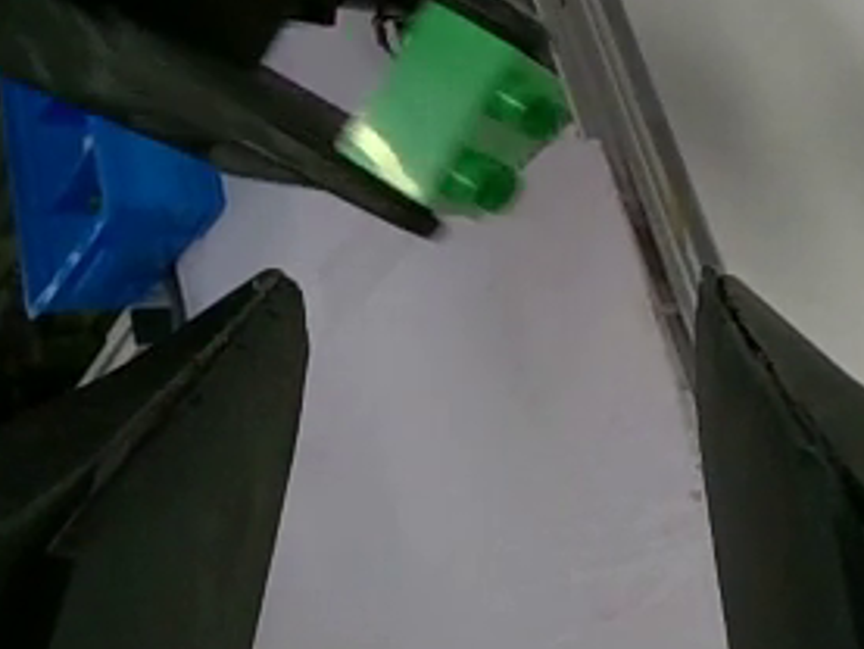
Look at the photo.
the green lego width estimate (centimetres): 3
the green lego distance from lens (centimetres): 21
